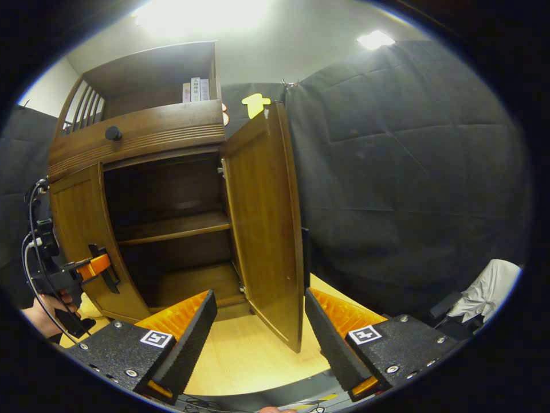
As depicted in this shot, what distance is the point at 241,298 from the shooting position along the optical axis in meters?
0.50

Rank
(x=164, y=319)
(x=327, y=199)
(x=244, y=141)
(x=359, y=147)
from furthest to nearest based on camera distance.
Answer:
1. (x=327, y=199)
2. (x=359, y=147)
3. (x=244, y=141)
4. (x=164, y=319)

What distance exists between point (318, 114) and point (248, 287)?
1.03 metres

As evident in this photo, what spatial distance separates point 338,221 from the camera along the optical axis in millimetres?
876

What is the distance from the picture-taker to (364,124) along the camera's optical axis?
695mm

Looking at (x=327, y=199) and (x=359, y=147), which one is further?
(x=327, y=199)

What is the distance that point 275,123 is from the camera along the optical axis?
0.20 m

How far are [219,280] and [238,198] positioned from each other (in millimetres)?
449

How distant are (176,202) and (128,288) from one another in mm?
472

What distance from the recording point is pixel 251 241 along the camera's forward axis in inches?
13.45

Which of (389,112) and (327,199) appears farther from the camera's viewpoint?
(327,199)

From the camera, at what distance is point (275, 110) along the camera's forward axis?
0.19 m

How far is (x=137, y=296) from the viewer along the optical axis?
1.071 ft

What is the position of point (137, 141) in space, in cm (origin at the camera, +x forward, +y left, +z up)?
(31.9, 32.3, 18.0)

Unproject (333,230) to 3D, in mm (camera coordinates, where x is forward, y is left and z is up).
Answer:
(906, -302, -137)

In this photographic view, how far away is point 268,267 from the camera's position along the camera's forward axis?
0.29 meters

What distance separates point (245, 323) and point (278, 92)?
5.233 ft

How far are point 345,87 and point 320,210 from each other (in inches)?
31.06

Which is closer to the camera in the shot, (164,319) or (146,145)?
(164,319)

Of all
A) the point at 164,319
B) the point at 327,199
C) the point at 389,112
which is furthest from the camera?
the point at 327,199

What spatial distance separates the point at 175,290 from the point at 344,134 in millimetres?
1077

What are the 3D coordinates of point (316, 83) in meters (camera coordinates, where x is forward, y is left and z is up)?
(0.889, -0.284, 0.878)

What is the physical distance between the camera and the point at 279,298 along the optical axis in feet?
0.91
